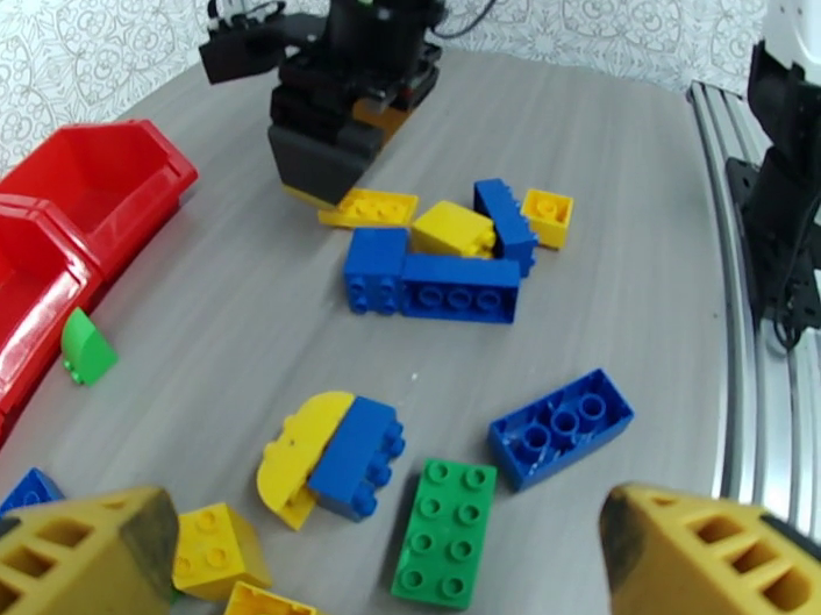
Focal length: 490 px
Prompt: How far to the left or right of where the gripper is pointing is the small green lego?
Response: Roughly 7.1 inches left.

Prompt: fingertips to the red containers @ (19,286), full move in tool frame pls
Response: Move the gripper 12.7 inches left, 2.8 inches down and 9.7 inches forward.

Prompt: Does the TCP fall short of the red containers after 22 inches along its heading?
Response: No

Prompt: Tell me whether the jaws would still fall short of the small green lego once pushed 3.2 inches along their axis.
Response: Yes

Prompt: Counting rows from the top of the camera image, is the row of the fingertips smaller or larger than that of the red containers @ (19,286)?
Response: The row number is larger for the fingertips.

